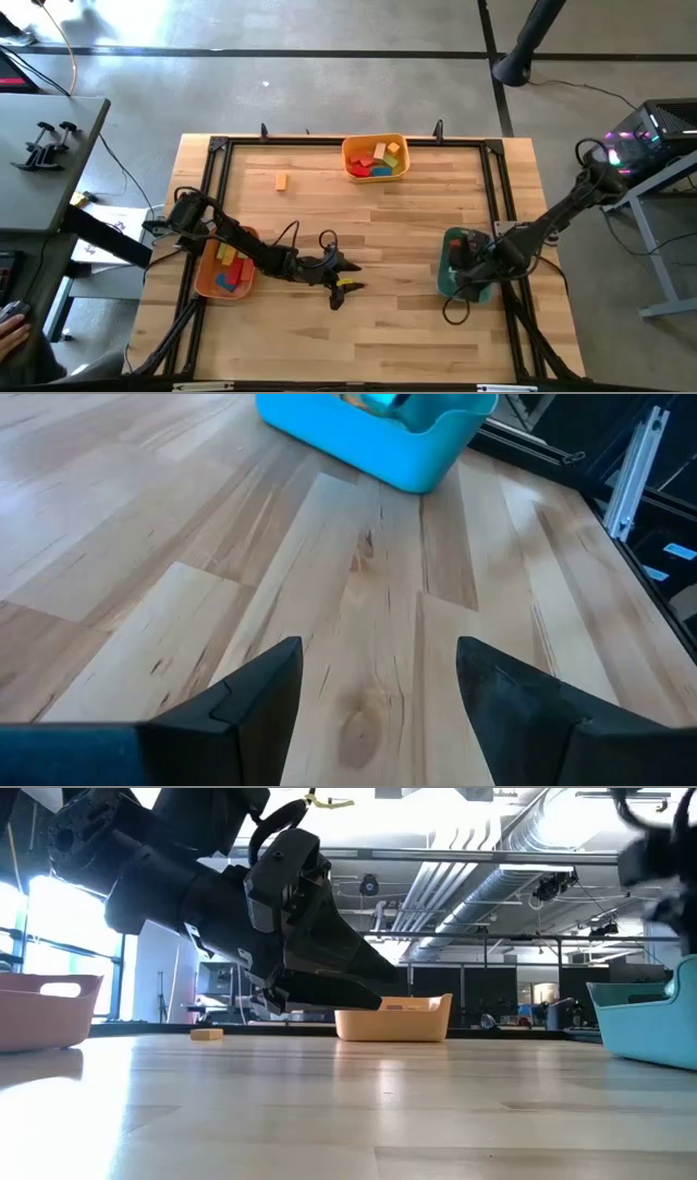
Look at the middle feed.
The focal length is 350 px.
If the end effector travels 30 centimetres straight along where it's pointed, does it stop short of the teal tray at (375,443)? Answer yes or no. no
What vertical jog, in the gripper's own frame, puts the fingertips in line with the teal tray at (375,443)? up: 7.1 centimetres
